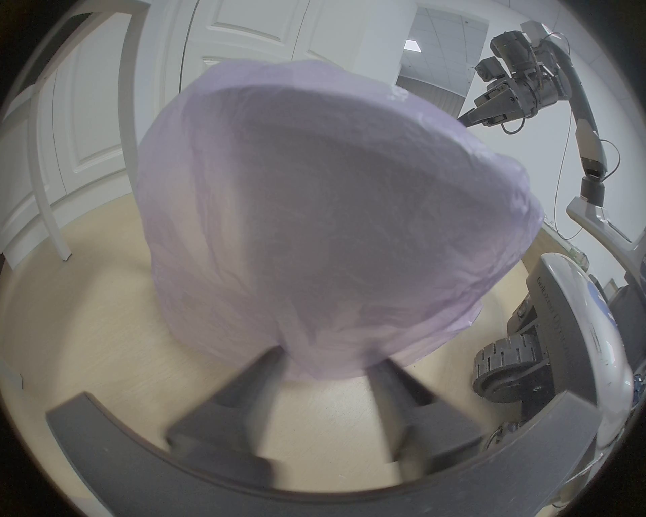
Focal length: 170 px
Depth of point (433, 364) from the viewer in cm? Answer in a sentence.
=> The distance from the camera to point (433, 364) comes out to 23.0cm.
Point (201, 390) and point (193, 396): distance in cm? Tell me briefly.
=> The distance separating point (201, 390) and point (193, 396) is roughly 1.2cm.
Point (433, 364) is how far from point (185, 391) in cm? Answer in a sentence.
=> A straight line from point (185, 391) to point (433, 364) would be 35.3cm long.
What is the depth value of point (210, 363) in cm? Answer in a sentence.
=> From where the picture was taken, point (210, 363) is about 16.7cm away.
Could you estimate how far point (344, 419) is from the camera in cm? Tell me briefly.
=> Looking through the camera, point (344, 419) is about 15.9cm away.
Work out how far point (193, 396) is from the camera's viewpoint. In cm, please. Tell me briefly.
=> Point (193, 396) is at a depth of 13.4cm.
